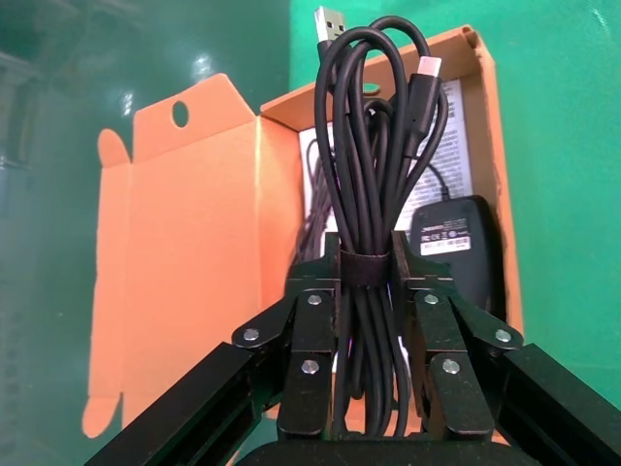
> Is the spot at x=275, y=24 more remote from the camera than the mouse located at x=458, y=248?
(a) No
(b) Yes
(b)
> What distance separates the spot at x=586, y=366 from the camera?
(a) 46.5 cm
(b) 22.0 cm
(b)
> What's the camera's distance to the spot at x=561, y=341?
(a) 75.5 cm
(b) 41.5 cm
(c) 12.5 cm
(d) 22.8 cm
(d)
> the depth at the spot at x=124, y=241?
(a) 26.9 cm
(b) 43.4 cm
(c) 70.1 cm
(b)
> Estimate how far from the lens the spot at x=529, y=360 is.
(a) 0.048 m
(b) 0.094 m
(b)
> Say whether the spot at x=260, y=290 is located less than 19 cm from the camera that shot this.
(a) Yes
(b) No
(b)
